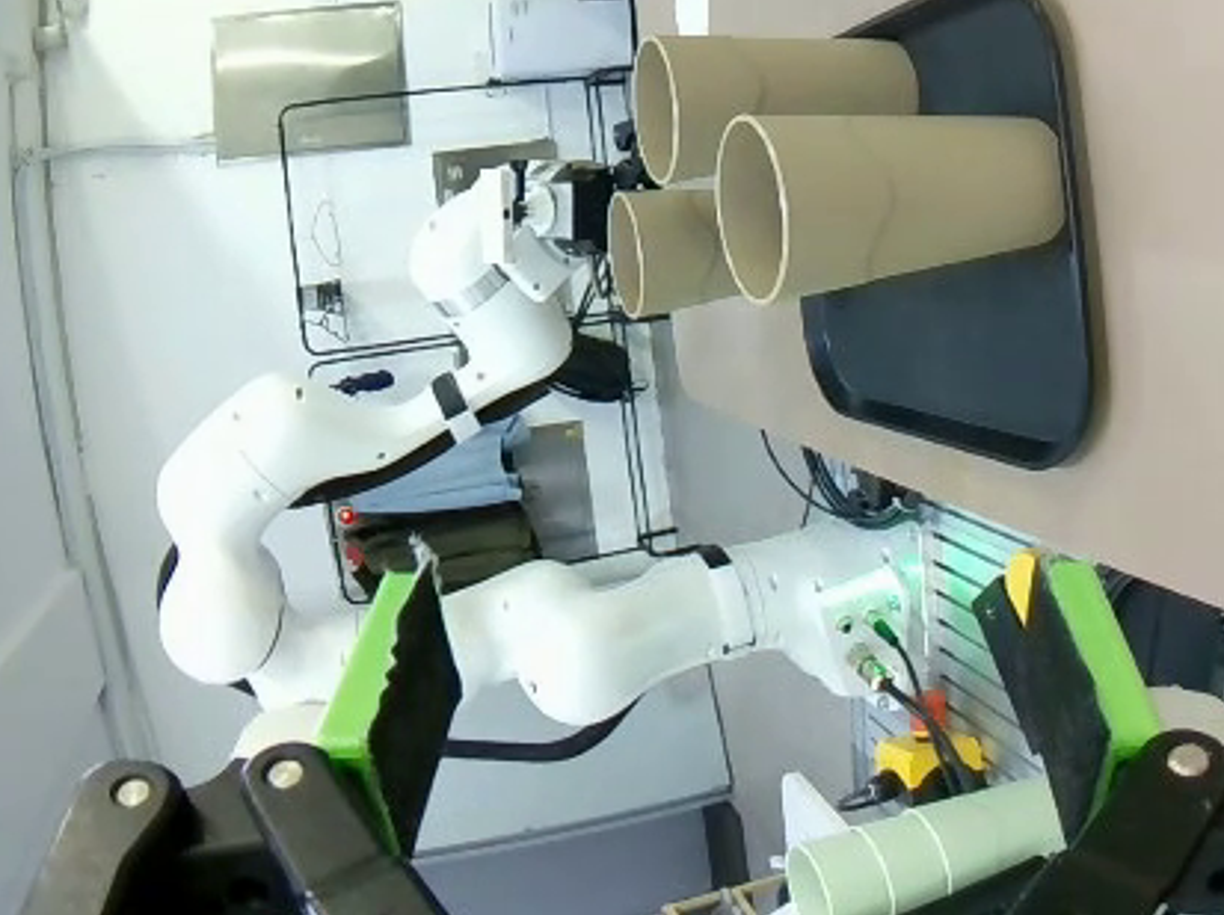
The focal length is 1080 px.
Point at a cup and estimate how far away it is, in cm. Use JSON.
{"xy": [697, 84], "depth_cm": 57.1}
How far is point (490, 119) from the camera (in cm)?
430.7
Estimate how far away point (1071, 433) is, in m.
0.513
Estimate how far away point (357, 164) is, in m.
4.136
